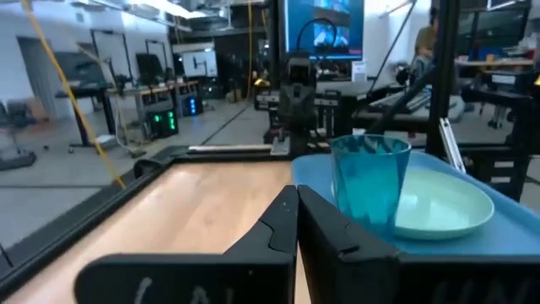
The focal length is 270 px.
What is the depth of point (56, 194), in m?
2.54
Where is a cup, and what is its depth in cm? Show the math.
Location: (369, 156)
Endpoints: (333, 176), (400, 190)
Size in the image = √((400 − 333)² + (190 − 176)²) = 68 px
True size ≈ 7.6 cm
Depth = focal length × true size / size in the image = 270 × 7.6 / 68 = 30.2 cm
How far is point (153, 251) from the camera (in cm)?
40.7
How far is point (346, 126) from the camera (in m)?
1.06
